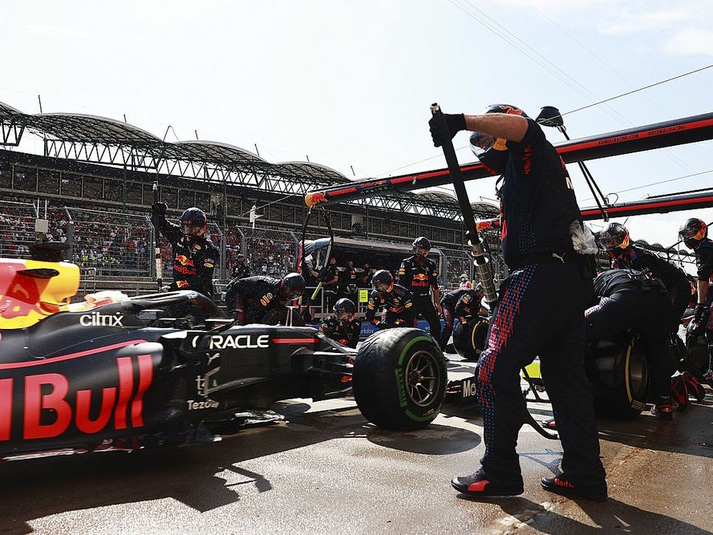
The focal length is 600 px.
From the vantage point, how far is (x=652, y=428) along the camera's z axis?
415 cm

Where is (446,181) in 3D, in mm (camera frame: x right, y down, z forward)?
(1333, -1273, 8851)

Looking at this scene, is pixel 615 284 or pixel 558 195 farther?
pixel 615 284

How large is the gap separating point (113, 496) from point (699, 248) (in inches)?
245

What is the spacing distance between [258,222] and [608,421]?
2670 cm

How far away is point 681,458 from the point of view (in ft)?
10.9

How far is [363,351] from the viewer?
396 centimetres

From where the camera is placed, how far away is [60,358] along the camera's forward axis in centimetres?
282

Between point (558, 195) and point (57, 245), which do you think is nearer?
point (558, 195)

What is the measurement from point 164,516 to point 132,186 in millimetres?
26256

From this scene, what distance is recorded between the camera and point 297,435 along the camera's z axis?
3.83 m

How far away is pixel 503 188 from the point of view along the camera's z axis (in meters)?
2.84

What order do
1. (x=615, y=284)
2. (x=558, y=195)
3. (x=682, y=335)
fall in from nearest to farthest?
(x=558, y=195) → (x=615, y=284) → (x=682, y=335)

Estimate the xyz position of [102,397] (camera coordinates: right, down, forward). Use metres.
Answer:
(-1.20, 0.61, 2.84)

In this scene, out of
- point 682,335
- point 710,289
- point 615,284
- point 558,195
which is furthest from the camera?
point 682,335

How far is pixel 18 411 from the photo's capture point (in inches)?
103

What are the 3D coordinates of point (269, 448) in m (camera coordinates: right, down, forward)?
(-0.51, 1.06, 3.50)

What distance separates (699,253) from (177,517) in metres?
6.11

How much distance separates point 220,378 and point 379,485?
1147mm

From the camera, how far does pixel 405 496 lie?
2.62 meters

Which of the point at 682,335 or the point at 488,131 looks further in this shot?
the point at 682,335

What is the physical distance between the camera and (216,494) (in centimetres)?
265

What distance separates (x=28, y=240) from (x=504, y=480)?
9.44 meters
